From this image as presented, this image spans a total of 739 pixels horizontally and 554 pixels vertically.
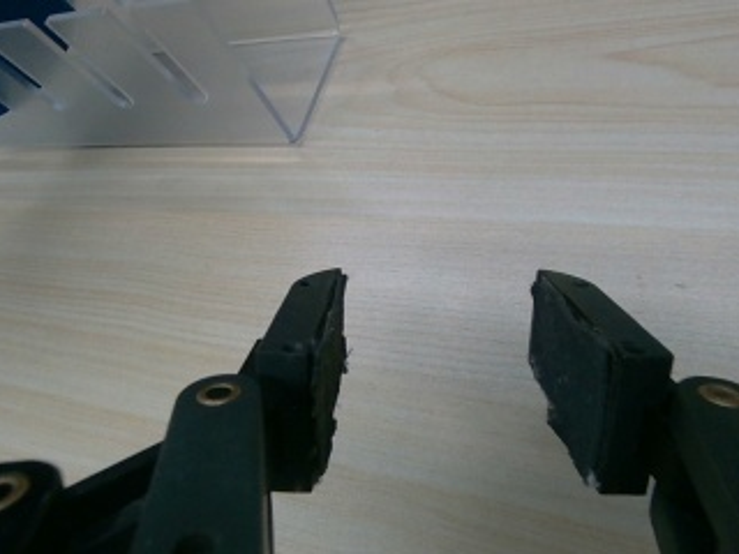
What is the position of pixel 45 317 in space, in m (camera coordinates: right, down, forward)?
(-0.133, 0.017, 0.212)

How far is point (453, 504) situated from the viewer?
126 mm

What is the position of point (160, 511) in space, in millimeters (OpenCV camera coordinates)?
(-21, 23, 50)

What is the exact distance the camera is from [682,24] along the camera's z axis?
16.4 cm

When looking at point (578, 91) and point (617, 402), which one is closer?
point (617, 402)

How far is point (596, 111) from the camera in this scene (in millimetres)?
161

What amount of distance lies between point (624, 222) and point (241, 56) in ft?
0.619

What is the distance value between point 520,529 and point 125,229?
0.190 meters

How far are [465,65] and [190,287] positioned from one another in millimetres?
134

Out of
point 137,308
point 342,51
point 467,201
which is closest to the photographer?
point 467,201

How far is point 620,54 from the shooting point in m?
0.168

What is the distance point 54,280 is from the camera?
0.221m

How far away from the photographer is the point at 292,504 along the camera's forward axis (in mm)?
140

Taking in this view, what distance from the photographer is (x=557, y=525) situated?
0.380ft

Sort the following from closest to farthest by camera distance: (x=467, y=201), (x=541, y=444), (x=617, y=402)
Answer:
(x=617, y=402) < (x=541, y=444) < (x=467, y=201)

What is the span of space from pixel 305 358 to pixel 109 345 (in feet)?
0.486

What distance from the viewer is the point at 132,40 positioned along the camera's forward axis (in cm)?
17.0

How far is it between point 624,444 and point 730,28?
0.523 feet

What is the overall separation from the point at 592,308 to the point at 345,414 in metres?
0.086

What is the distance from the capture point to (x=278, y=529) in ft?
0.451

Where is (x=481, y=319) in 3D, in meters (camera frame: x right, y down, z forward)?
(0.033, 0.012, 0.145)

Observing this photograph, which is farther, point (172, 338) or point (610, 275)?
point (172, 338)
